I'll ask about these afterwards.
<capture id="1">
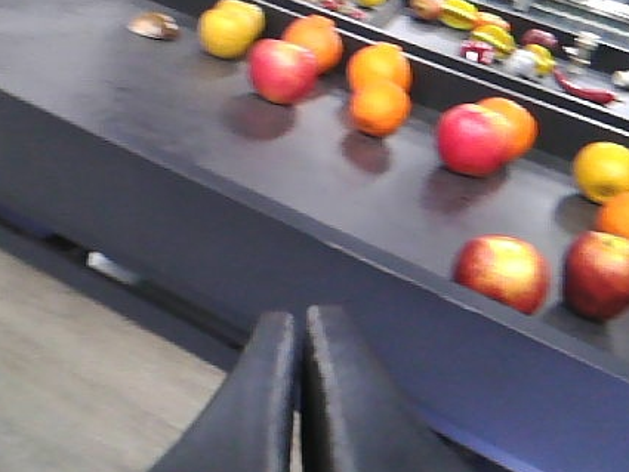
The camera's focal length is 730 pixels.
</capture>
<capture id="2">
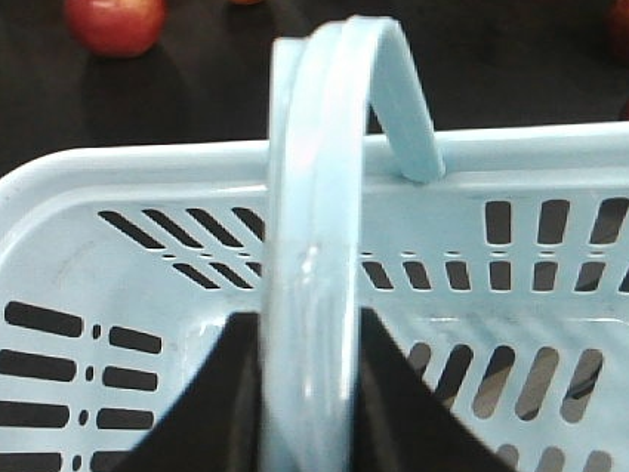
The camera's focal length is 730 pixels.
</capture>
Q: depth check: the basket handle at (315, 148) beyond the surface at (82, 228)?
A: No
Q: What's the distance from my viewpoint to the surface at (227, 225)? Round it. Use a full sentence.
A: As far as I can tell, the surface at (227, 225) is 0.27 metres from the camera.
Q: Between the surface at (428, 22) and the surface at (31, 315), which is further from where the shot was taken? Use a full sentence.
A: As for the surface at (31, 315) and the surface at (428, 22), the farther away is the surface at (428, 22).
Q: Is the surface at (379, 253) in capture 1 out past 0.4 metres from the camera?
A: Yes
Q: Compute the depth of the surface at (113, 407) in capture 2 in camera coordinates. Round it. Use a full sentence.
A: In camera coordinates, the surface at (113, 407) in capture 2 has a depth of 0.29 metres.
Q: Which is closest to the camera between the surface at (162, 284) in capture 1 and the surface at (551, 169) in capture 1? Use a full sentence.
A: Comparing the surface at (162, 284) in capture 1 and the surface at (551, 169) in capture 1, the smaller distance from the camera belongs to the surface at (162, 284) in capture 1.
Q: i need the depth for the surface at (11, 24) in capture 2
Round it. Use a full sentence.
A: Looking through the camera, the surface at (11, 24) in capture 2 is about 0.73 metres away.
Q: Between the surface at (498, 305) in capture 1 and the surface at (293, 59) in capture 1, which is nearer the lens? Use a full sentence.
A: Comparing the surface at (293, 59) in capture 1 with the surface at (498, 305) in capture 1, the nearer to the camera is the surface at (498, 305) in capture 1.
